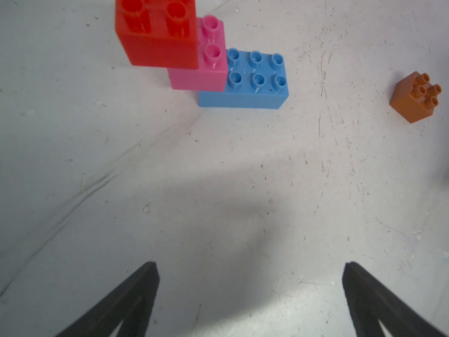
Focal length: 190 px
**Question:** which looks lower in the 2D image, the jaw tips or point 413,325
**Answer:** In the 2D image, point 413,325 appears lower than the jaw tips.

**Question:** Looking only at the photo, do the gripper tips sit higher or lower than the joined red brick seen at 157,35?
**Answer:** In the photo, the gripper tips appear lower than the joined red brick seen at 157,35.

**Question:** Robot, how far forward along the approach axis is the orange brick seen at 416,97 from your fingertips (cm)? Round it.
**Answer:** The orange brick seen at 416,97 is 12cm ahead.

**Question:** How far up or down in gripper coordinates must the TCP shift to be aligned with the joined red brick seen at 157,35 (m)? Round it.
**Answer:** You'd move 0.10m up.

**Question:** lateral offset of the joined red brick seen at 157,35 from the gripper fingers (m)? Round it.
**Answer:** Maybe 0.04m to the left.

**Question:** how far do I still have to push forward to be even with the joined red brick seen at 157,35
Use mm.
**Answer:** Something like 31mm.

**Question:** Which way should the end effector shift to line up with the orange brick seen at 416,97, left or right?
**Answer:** Right, judging by the image.

